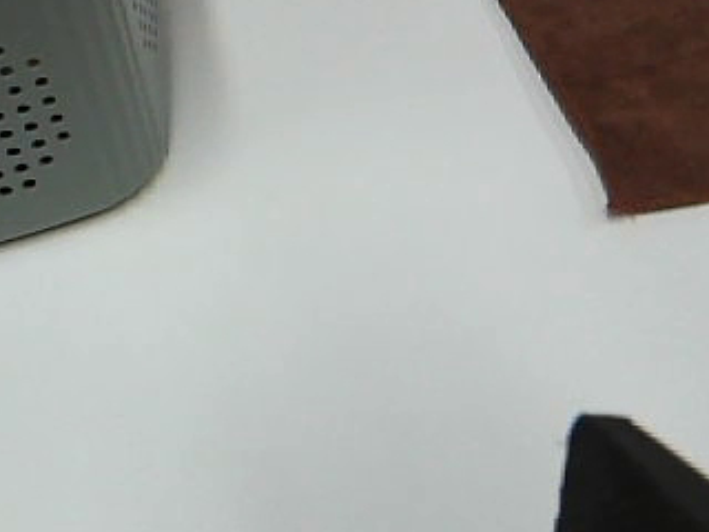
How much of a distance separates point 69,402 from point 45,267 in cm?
7.0

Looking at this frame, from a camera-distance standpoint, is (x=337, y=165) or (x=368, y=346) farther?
(x=337, y=165)

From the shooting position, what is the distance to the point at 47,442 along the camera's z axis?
414 millimetres

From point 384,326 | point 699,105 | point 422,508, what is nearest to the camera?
point 422,508

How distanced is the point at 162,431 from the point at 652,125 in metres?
0.24

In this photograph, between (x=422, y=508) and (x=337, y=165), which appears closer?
(x=422, y=508)

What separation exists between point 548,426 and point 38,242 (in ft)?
0.76

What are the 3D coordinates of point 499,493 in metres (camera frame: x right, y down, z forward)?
(0.049, 0.078, 0.389)

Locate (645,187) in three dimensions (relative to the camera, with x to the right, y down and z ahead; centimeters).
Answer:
(11.9, -3.3, 46.3)

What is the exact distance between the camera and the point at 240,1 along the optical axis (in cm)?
56.1

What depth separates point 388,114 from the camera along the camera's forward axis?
0.50 m

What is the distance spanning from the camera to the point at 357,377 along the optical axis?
420 mm

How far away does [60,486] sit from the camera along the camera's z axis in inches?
15.86

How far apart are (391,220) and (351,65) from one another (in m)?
0.10

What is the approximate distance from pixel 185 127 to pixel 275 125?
1.72 inches

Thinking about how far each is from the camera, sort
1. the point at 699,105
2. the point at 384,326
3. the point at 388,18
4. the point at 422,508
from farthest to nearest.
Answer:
the point at 388,18 → the point at 699,105 → the point at 384,326 → the point at 422,508

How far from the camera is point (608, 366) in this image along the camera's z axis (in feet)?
1.36

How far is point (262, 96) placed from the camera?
0.52 m

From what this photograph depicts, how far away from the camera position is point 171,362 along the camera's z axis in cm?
43.1

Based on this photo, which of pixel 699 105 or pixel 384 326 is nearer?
pixel 384 326

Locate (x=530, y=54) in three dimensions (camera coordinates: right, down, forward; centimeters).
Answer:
(8.2, -9.9, 51.8)

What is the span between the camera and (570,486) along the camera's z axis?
0.12 m

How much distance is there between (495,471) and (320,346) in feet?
0.27
